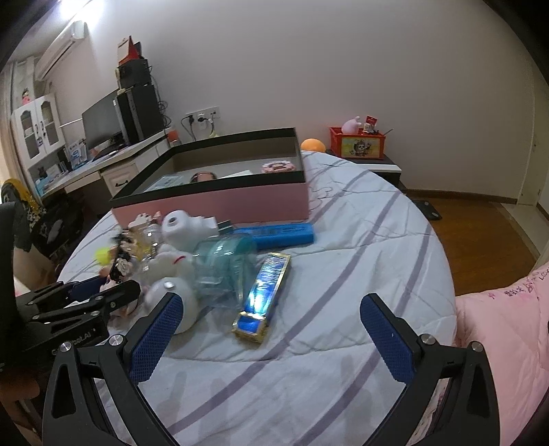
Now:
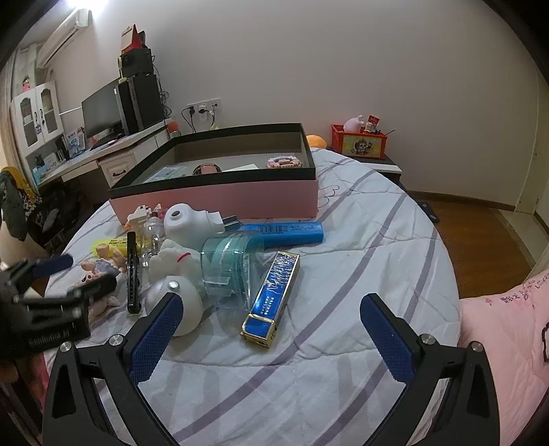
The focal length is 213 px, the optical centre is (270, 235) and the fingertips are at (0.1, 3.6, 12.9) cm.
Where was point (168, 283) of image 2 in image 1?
[164, 283]
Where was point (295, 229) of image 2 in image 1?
[287, 231]
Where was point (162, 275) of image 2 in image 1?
[159, 277]
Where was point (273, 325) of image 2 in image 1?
[264, 322]
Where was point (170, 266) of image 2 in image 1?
[167, 268]
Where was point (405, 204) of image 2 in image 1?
[398, 202]
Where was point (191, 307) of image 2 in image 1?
[188, 307]
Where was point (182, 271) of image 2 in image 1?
[177, 272]
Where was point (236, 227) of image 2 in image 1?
[230, 231]
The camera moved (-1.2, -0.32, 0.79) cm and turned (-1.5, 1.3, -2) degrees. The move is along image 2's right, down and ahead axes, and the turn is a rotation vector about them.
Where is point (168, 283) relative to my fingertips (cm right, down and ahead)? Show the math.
In image 1: (164, 283)
Lens distortion: too large to triangulate
Depth by eye ≈ 12.7 cm
Right of the camera ≈ -6.7 cm
Down from the camera ≈ 3.2 cm
From the fingertips = (right, down, depth) − fingertips = (-6.7, 3.2, 12.7) − (0.1, 3.6, 12.9) = (-6.8, -0.4, -0.2) cm
Would closing now pinch that exact spot? no
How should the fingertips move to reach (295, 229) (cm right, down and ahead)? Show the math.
In image 1: (287, 231)
Lens distortion: small
Corrected for the turn = (287, 231) rotated by (1.5, -1.3, 2) degrees = (282, 226)
Parallax in x = 282 − 295 = -13 px
Pixels from centre = 282 − 270 = 12 px
Depth = (focal length × move right − pixels from centre × move ahead) / parallax = (213 × (-1.2) − 12 × 0.79) / (-13) = (-255.6 − 9.48) / (-13) = -265.08 / (-13) = 20.4 cm
Right of the camera = (x − centre x) × depth / focal length = (295 − 270) × 20.4 / 213 = 2.4 cm
Down from the camera = (y − centre y) × depth / focal length = (229 − 235) × 20.4 / 213 = -0.6 cm
From the fingertips = (right, down, depth) − fingertips = (2.4, -0.6, 20.4) − (0.1, 3.6, 12.9) = (2.3, -4.2, 7.5) cm
Would closing now pinch that exact spot? no
